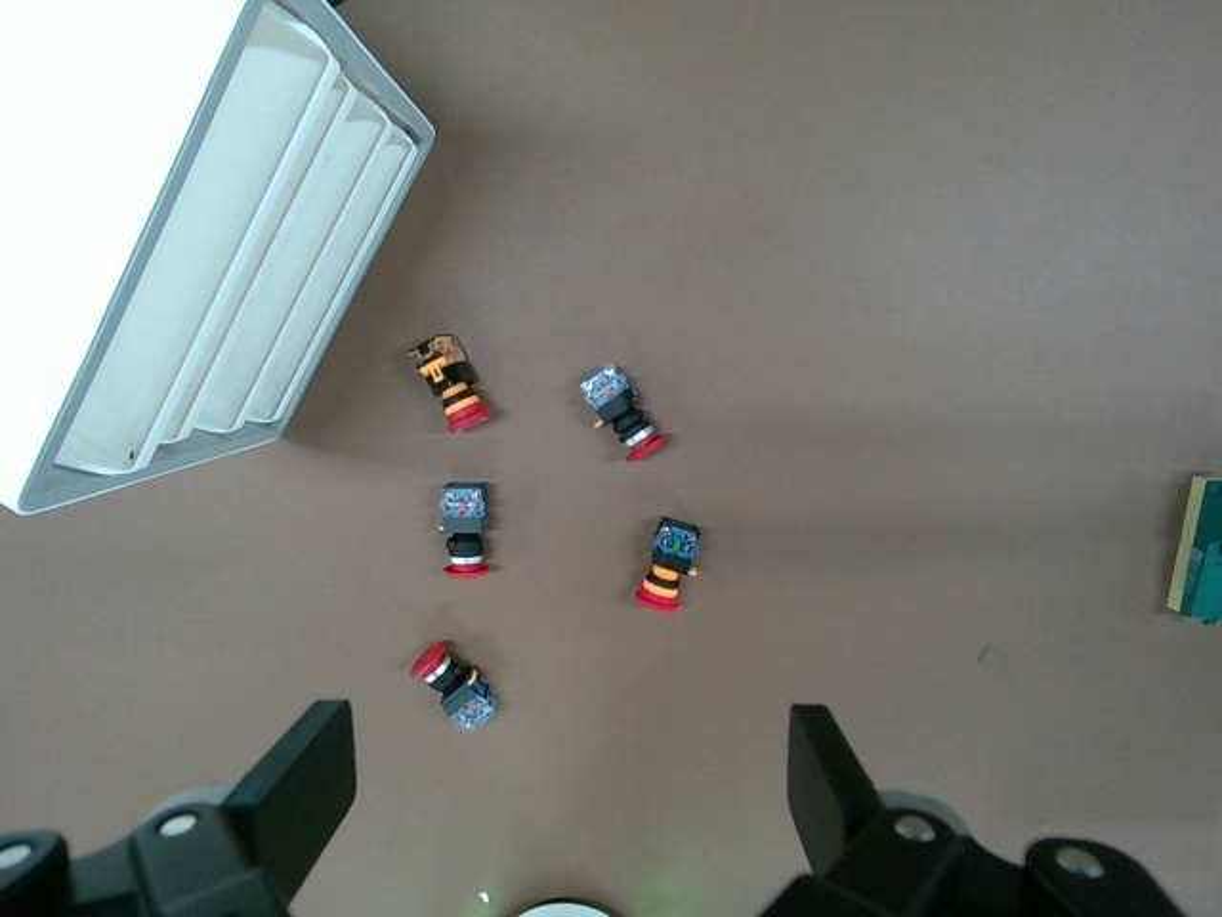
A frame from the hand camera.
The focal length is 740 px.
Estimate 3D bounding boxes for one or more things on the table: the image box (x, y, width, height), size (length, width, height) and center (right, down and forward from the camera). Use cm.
small toy figure: [409, 334, 84, 100]; [7.6, 3.6, 3.7]; [-12.8, -6.2, 60.6] cm
small toy figure: [411, 642, 85, 90]; [8.2, 3.9, 2.9]; [-13.6, 20.0, 65.4] cm

